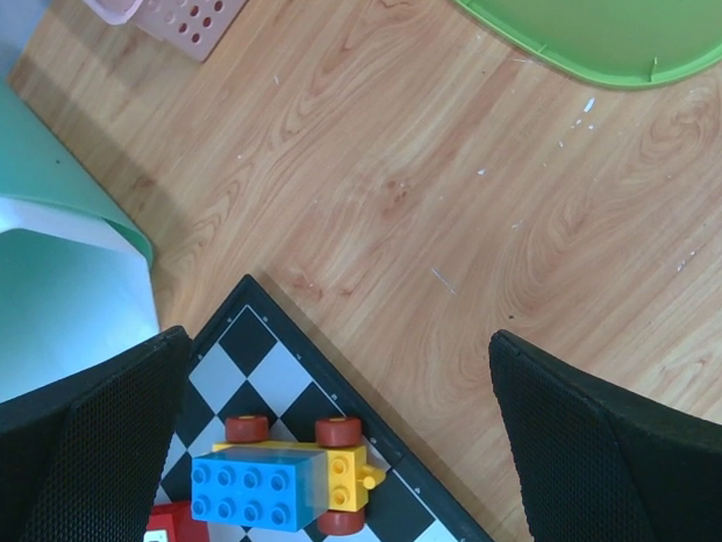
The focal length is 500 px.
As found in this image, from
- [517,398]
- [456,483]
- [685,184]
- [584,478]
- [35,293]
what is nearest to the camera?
[584,478]

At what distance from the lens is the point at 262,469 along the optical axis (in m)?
0.25

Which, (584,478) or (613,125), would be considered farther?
(613,125)

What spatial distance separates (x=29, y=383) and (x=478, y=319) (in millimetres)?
375

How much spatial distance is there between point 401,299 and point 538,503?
215 mm

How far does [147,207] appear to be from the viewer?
414 mm

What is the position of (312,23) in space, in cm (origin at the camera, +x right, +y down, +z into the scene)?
(-3.7, -18.4, 37.2)

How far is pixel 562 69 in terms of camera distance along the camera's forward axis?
30.2cm

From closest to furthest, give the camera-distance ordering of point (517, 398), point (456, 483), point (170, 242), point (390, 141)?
point (517, 398), point (456, 483), point (390, 141), point (170, 242)

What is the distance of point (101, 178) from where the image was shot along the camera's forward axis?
437mm

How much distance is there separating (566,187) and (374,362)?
157 mm

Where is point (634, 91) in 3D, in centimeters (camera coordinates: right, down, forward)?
(15.4, -10.1, 28.7)

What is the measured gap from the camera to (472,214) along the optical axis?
313mm

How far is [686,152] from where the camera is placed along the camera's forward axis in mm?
274

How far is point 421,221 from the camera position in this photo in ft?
1.07

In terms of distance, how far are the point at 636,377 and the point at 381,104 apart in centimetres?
22.8

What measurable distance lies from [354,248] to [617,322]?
0.16m

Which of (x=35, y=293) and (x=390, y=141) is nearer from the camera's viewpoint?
(x=390, y=141)

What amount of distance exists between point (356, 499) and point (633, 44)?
0.30 m

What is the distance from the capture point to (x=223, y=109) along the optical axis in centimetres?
39.4

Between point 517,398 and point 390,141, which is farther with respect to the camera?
point 390,141

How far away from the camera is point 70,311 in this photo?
424mm

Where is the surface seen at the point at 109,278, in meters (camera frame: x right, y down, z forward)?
(-0.205, 0.006, 0.399)
